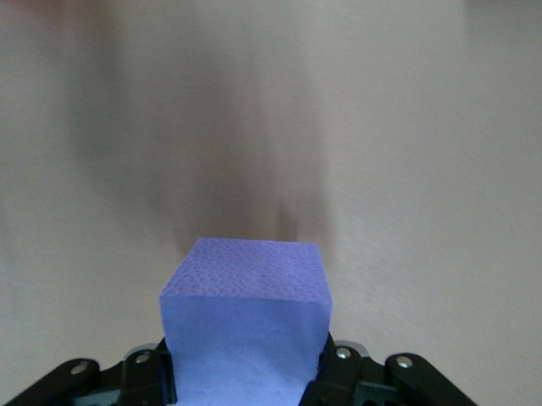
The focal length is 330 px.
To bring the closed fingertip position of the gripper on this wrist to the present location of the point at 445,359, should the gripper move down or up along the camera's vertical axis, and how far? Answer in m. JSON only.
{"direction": "down", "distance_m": 0.039}

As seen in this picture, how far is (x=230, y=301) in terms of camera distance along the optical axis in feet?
0.354

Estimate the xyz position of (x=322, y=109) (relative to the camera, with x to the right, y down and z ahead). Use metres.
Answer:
(0.028, -0.054, 0.187)

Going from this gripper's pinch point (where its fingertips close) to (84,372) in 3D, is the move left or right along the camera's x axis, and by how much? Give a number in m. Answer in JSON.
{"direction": "left", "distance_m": 0.050}

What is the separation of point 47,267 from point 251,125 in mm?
164

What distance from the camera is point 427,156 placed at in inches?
7.41

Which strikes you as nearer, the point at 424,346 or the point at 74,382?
the point at 74,382

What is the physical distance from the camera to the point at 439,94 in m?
0.183

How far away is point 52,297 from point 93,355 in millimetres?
49

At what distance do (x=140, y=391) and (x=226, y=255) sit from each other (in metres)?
0.063

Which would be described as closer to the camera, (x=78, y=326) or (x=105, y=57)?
(x=105, y=57)

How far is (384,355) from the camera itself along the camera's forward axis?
0.208m

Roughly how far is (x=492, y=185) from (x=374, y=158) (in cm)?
7.0

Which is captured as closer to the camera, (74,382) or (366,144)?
(74,382)

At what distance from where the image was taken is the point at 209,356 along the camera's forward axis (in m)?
0.113

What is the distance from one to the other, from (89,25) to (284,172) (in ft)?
0.462

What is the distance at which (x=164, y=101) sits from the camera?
192 mm

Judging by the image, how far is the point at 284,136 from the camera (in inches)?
7.53

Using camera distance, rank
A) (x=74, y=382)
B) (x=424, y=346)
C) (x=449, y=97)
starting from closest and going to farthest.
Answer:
(x=74, y=382)
(x=449, y=97)
(x=424, y=346)

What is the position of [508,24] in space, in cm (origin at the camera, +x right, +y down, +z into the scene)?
(12.7, -9.7, 17.5)

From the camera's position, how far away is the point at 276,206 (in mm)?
198

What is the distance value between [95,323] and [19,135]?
0.426 feet

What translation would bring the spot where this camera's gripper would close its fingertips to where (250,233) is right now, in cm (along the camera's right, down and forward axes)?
(-0.3, -4.2, 3.8)

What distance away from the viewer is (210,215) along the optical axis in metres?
0.202

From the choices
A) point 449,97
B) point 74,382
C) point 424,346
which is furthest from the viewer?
point 424,346

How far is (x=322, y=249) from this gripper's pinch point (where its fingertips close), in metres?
0.063

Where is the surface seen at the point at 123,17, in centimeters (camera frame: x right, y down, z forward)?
(-8.5, -10.6, 18.4)
